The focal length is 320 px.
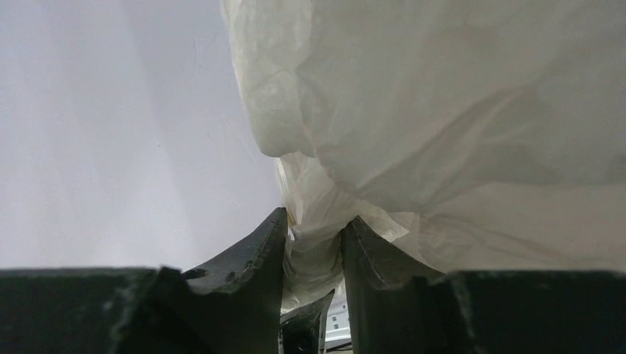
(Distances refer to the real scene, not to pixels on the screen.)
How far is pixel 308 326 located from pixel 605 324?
15.7 cm

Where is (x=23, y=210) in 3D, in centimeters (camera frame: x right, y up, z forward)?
(-57.0, -6.3, 61.4)

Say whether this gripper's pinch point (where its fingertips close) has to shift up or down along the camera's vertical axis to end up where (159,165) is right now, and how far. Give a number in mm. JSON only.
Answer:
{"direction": "up", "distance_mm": 43}

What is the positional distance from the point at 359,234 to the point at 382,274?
33mm

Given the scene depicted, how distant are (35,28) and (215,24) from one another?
12.49 inches

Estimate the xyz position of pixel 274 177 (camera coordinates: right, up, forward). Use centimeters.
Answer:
(-8.6, 0.2, 67.7)

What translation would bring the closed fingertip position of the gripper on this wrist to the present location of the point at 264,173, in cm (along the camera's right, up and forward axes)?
(-10.7, 2.7, 52.3)

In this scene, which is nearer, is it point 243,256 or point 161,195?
point 243,256

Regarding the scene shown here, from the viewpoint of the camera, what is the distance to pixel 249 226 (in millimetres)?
683

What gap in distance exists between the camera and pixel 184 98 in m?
0.629

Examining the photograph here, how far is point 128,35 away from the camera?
59.9 cm

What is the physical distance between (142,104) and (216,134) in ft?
0.494

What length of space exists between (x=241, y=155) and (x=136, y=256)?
11.80 inches

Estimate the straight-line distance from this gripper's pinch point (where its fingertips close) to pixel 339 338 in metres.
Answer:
0.366

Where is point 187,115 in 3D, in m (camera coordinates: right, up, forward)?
(-0.257, 0.126, 0.634)

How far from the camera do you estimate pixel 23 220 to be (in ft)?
2.021

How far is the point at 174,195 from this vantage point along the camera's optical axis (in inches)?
25.59

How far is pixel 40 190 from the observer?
2.008ft

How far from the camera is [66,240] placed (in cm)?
63.1

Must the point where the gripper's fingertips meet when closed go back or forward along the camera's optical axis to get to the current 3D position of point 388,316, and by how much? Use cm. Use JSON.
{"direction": "back", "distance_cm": 9.9}

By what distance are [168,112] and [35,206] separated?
0.318 metres

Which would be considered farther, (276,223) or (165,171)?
(165,171)

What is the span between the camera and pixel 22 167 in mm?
602

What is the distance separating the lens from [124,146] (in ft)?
2.044

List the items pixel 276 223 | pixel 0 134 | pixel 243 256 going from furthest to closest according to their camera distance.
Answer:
pixel 0 134 > pixel 276 223 > pixel 243 256

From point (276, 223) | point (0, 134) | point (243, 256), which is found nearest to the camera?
point (243, 256)
